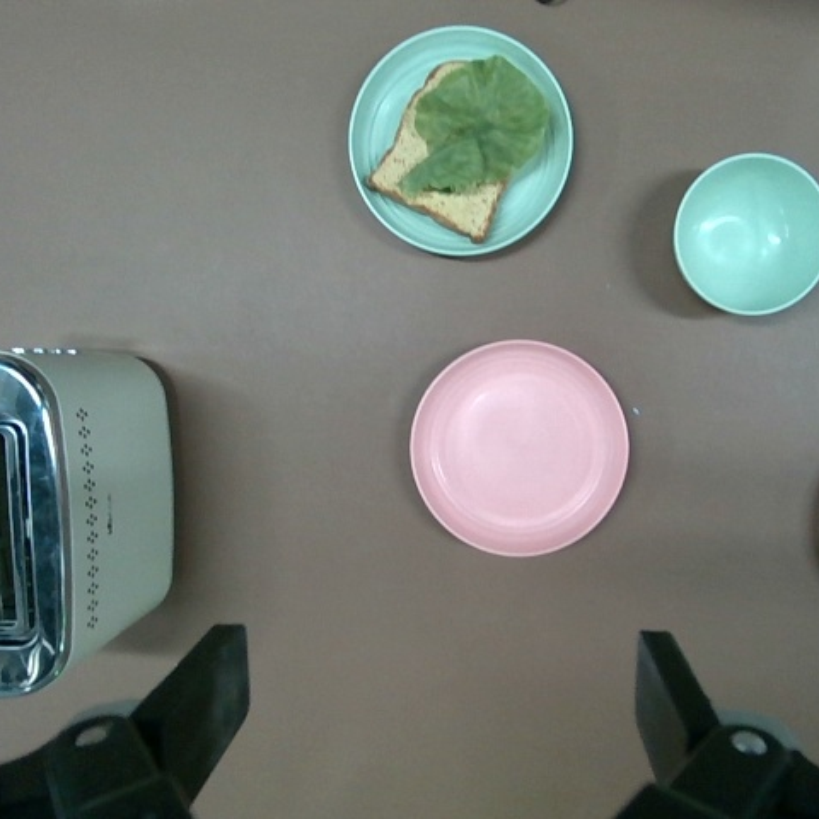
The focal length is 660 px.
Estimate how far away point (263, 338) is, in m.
0.625
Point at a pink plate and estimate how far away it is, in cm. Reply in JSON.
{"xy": [519, 430], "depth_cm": 62.6}
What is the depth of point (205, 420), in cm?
63.2
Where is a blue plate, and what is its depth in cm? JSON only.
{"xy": [394, 81], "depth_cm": 59.9}
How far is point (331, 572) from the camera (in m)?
0.642
